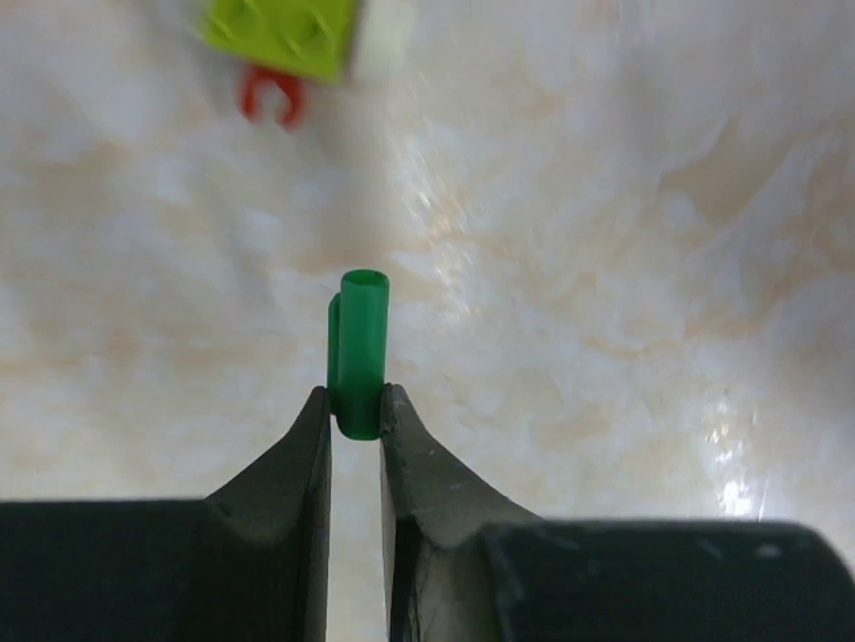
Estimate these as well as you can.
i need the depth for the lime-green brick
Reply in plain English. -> Estimated at 4.9 inches.
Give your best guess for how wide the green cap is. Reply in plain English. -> Looks like 0.5 inches.
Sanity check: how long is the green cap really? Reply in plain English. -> Approximately 1.6 inches.
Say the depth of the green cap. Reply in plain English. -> It's 5.4 inches away.
